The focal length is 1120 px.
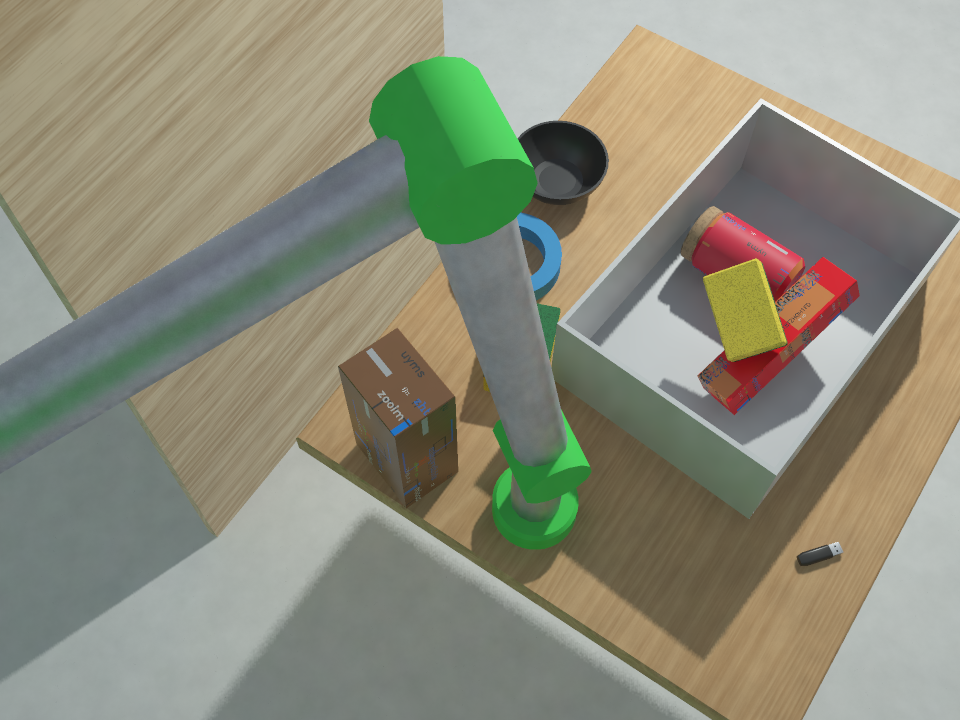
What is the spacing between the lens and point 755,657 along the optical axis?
1089 mm

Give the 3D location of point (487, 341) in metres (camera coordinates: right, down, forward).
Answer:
(0.005, -0.012, 0.750)

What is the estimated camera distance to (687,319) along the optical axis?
1264mm

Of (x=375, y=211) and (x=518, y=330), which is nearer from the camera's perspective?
(x=375, y=211)

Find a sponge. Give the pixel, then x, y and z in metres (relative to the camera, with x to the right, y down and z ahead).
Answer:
(745,310), at (0.274, -0.051, 1.150)

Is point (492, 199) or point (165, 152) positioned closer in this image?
point (492, 199)

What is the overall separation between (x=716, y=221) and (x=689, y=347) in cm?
14.3

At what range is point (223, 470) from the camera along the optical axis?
1895 mm

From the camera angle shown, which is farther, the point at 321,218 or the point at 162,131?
the point at 162,131

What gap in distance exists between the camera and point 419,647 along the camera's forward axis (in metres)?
1.929

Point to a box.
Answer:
(799, 328)

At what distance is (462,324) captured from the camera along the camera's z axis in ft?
4.146

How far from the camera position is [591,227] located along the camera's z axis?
1.326m

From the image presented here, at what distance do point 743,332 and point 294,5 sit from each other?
2.233ft

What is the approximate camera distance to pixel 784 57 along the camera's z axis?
2562 mm

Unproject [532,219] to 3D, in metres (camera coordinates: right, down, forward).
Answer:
(0.061, -0.164, 1.302)

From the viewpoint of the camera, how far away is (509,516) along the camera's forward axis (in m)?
1.120

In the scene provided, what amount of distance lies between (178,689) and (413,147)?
5.134 feet

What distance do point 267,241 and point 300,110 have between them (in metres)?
0.983
